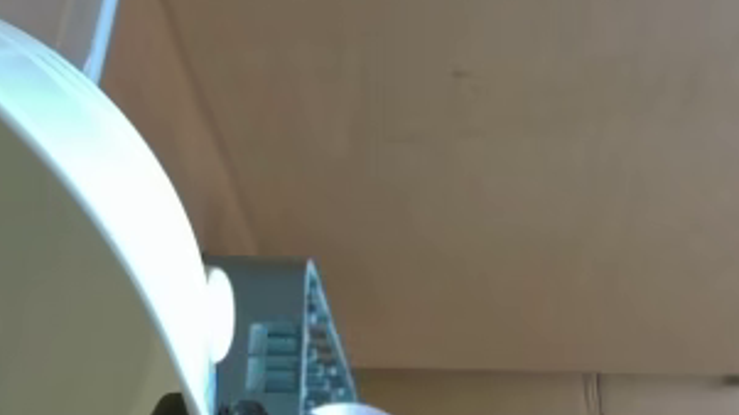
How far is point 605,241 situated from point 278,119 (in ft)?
1.434

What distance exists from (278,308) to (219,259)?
0.086 metres

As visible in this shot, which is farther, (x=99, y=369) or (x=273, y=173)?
(x=273, y=173)

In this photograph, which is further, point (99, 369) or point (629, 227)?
point (629, 227)

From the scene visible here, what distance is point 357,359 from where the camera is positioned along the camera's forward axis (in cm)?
132.7

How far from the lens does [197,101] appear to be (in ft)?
2.448

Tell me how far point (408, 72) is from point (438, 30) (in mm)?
58

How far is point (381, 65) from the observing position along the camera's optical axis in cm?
72.6

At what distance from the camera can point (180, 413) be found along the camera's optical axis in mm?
85

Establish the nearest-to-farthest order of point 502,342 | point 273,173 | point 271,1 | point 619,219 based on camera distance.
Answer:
point 271,1
point 273,173
point 619,219
point 502,342

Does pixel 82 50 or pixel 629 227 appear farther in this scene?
pixel 629 227

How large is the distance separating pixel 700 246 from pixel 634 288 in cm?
11.6

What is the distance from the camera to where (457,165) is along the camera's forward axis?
2.839 feet

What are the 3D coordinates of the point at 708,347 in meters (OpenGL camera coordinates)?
(0.471, -0.196, -1.264)

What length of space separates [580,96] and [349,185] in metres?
0.256

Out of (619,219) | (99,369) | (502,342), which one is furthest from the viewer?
(502,342)

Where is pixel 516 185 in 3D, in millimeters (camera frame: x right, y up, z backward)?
(152, 25, -899)

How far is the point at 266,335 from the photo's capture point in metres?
0.718

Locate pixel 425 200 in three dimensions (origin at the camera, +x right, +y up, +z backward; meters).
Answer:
(0.058, 0.009, -0.922)

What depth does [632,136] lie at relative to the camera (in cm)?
82.4

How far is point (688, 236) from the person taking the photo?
993 millimetres

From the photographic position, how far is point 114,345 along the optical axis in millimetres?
127

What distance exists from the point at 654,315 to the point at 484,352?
25.0 centimetres
